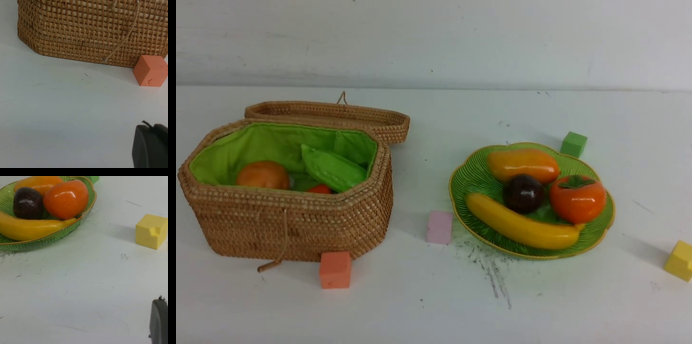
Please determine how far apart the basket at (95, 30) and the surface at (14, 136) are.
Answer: Approximately 0.187 meters
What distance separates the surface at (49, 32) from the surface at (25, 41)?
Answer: Approximately 0.053 meters
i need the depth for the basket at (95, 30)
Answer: Approximately 0.313 meters
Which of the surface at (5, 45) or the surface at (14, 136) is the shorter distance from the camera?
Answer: The surface at (14, 136)
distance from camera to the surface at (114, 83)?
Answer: Approximately 0.333 meters
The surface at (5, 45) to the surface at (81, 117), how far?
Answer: Approximately 0.172 meters
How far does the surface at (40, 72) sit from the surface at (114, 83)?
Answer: Approximately 0.116 meters
